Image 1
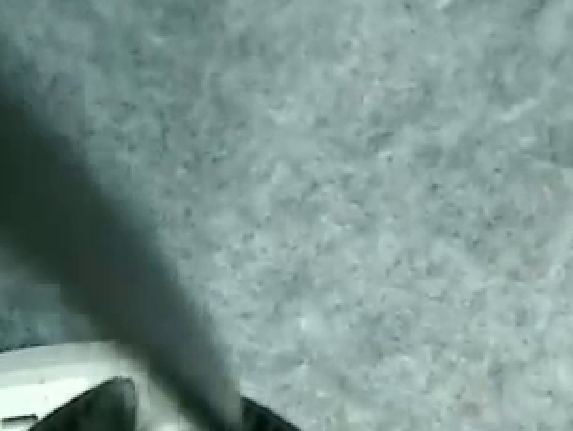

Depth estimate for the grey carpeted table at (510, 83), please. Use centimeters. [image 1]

15.1

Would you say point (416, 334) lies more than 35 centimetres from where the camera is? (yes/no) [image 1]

no

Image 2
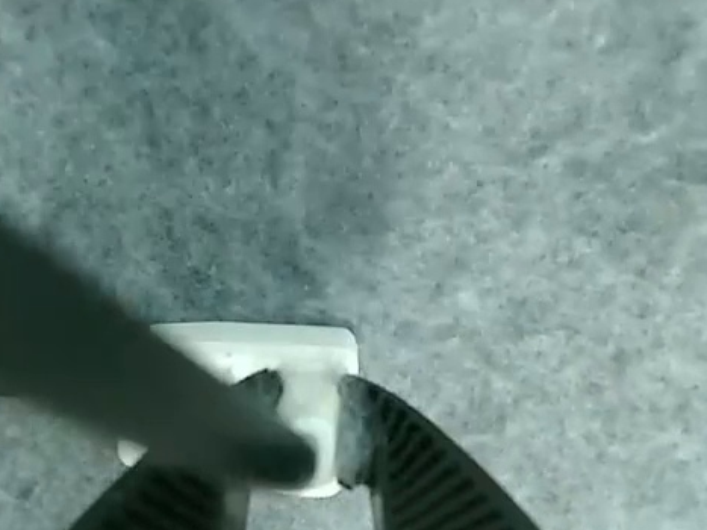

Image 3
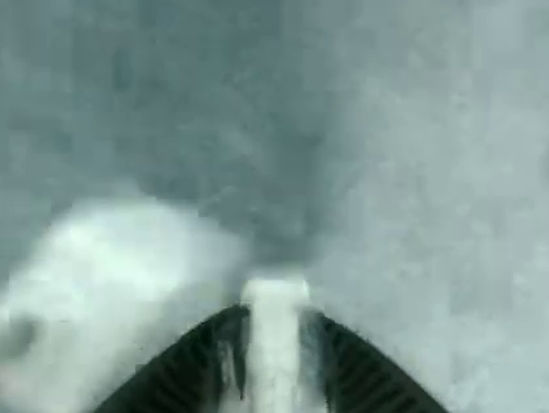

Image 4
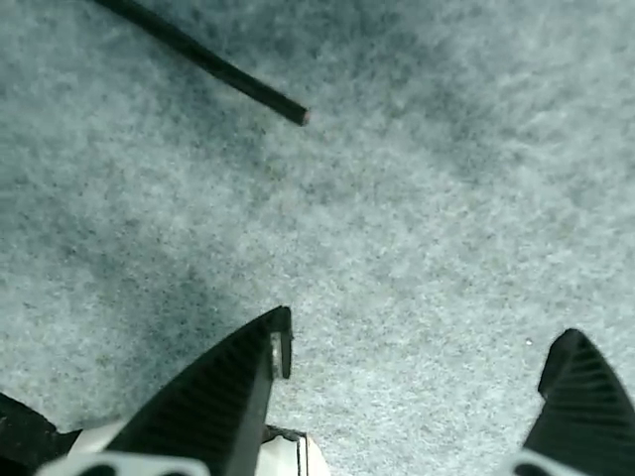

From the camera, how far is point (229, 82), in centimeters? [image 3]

11.4

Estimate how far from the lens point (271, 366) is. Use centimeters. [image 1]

16.2

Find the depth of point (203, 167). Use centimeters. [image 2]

15.3

